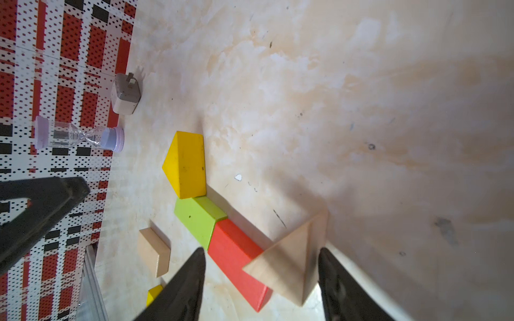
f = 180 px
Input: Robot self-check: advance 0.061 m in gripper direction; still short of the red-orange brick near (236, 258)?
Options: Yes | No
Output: No
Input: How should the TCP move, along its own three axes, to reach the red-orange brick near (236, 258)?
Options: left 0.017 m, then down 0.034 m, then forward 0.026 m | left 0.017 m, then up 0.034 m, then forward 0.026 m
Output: left 0.017 m, then down 0.034 m, then forward 0.026 m
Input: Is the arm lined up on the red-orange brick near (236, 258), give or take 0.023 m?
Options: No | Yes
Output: No
